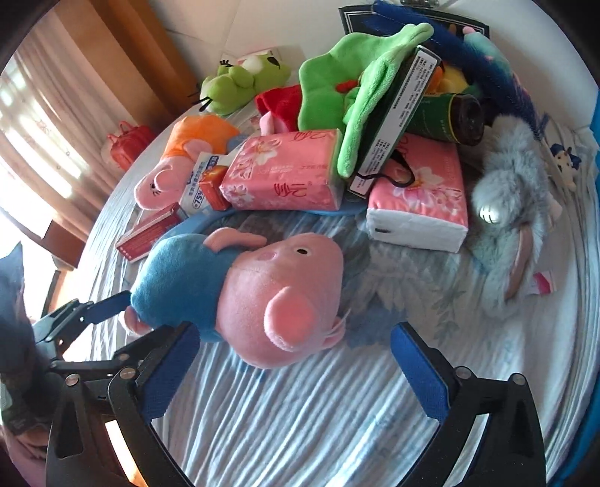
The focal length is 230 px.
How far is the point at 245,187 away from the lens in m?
0.21

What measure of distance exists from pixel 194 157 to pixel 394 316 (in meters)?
0.32

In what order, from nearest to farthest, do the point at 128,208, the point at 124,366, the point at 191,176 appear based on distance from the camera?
1. the point at 124,366
2. the point at 191,176
3. the point at 128,208

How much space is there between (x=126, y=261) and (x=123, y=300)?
20.1 centimetres

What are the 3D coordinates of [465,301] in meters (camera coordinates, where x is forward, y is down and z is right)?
(0.161, 0.040, 0.150)

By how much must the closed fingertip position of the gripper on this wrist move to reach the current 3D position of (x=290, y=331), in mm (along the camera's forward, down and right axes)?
(-4, 6, -4)

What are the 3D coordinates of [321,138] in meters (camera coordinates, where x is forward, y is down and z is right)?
(0.205, -0.115, 0.026)

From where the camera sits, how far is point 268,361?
0.14 m

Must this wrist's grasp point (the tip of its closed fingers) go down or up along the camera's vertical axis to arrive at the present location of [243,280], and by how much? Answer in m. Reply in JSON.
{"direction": "up", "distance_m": 0.020}

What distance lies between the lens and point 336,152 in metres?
0.19

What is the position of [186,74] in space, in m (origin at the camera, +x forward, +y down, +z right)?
(0.543, -0.619, -0.372)

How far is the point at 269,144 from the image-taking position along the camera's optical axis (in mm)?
227

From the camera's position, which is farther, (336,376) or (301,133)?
(301,133)

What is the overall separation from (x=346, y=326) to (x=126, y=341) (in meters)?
0.30

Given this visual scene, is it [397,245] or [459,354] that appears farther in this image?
[397,245]

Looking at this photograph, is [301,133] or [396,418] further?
[301,133]

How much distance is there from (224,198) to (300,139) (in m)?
0.10

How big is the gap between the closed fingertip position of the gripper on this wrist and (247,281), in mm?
42

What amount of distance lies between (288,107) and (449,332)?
0.29 m

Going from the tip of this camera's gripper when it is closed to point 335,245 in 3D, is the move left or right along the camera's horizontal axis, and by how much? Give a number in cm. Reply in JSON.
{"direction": "right", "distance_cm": 3.0}

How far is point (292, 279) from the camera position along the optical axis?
0.14 m

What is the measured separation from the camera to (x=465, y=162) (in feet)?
0.58

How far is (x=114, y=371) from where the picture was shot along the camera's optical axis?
9.4 centimetres

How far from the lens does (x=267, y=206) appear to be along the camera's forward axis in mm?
232

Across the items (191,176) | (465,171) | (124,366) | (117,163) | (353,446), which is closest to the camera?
(124,366)

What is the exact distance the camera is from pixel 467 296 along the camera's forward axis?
0.532ft

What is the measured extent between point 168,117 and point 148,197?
2.182 feet
